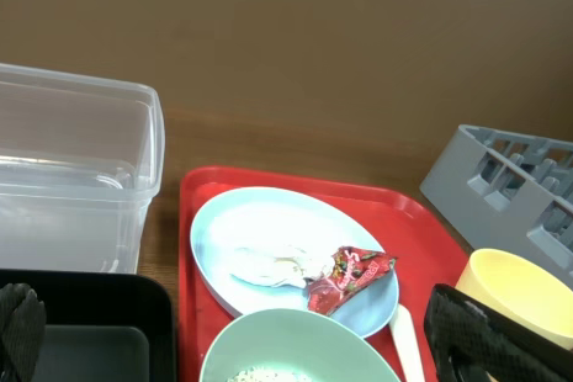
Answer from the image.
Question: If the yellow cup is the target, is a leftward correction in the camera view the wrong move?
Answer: yes

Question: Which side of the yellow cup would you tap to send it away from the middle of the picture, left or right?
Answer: left

